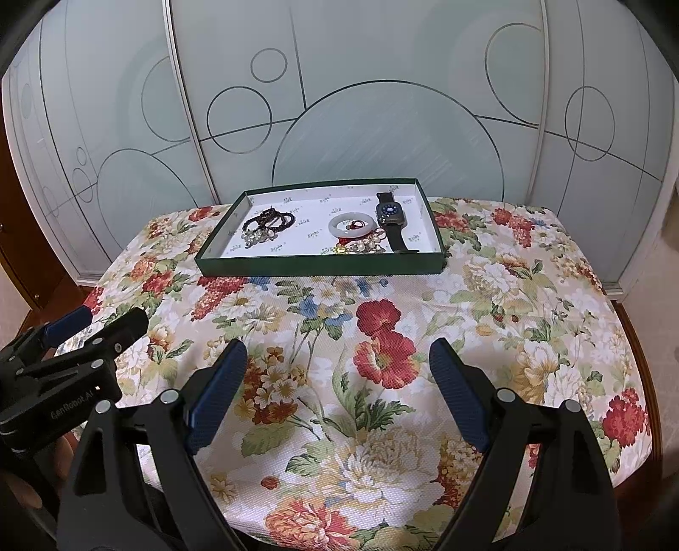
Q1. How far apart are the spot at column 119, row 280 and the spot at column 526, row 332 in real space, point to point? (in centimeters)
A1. 64.9

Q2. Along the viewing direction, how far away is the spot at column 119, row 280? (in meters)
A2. 0.374

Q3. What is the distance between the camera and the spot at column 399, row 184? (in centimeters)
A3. 43.4

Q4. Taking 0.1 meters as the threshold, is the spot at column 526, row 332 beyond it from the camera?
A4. Yes.

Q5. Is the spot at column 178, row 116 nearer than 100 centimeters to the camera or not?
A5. Yes.

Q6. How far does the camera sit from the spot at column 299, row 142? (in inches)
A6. 17.8

